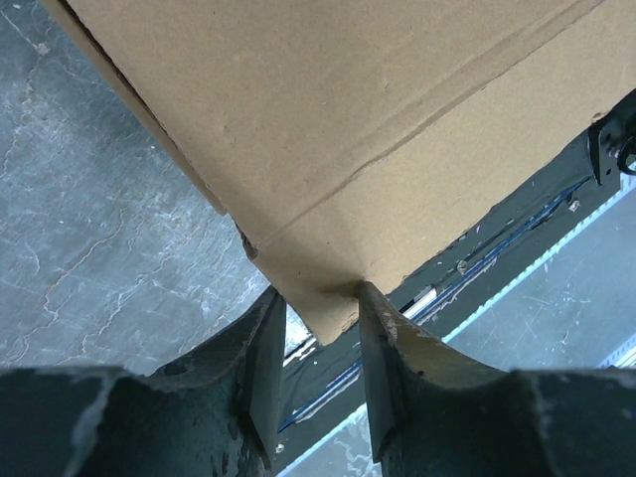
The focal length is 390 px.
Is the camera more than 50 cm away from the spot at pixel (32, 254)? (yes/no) no
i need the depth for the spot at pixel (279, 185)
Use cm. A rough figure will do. Looks like 11 cm.
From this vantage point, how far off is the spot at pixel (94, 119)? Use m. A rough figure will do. 0.18 m from the camera.
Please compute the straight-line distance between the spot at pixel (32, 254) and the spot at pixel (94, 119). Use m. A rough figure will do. Straight line: 0.08 m.
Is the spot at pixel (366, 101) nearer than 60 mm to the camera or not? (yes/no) no
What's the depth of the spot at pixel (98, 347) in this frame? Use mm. 231 mm.
